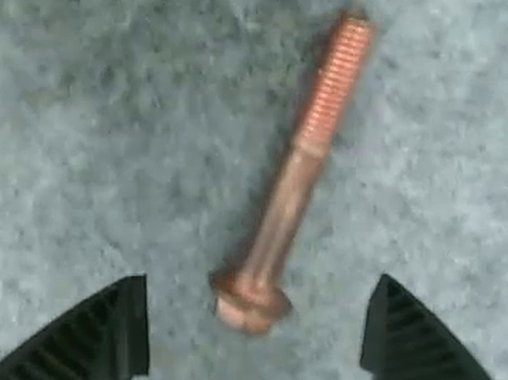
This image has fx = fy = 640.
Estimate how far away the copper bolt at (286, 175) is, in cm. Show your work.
Actual size ~ 7.4 cm
Edge pixels: (238, 329), (335, 21)
Size in pixels = sqrt((335 - 238)**2 + (329 - 21)**2) = 323 px
Depth = focal length * actual size / size in pixels = 640 * 7.4 / 323 = 14.7 cm
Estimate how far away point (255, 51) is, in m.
0.146
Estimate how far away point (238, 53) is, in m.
0.147
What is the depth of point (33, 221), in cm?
16.0
